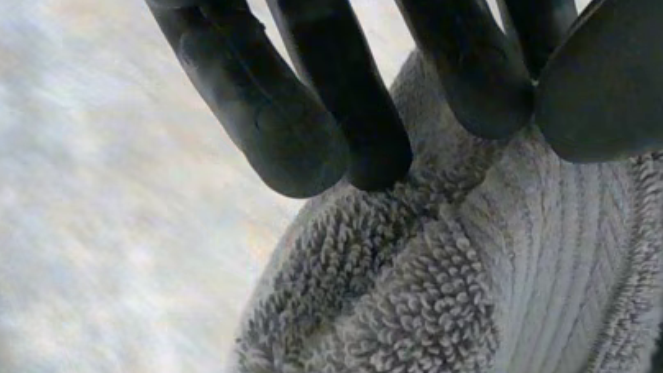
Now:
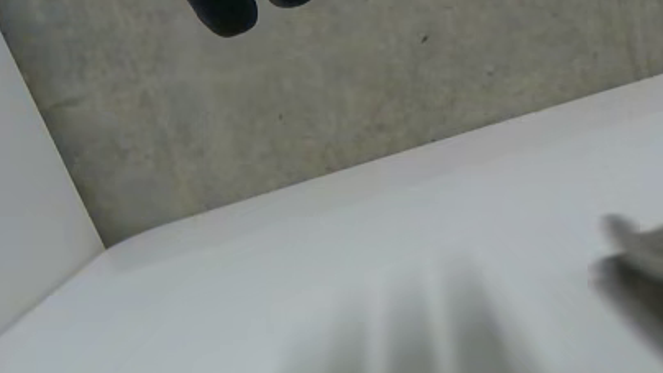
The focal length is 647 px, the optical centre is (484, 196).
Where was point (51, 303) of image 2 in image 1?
out of view
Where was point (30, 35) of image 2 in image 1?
out of view
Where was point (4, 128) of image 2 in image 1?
out of view
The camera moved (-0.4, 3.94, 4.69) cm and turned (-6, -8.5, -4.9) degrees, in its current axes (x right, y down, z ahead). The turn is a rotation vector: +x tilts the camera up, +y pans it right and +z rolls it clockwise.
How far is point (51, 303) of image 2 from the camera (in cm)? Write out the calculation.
In image 1: out of view, so can't triangulate
Depth ≈ 48.3 cm
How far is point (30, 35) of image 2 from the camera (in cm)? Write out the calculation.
In image 1: out of view, so can't triangulate
Depth ≈ 58.2 cm
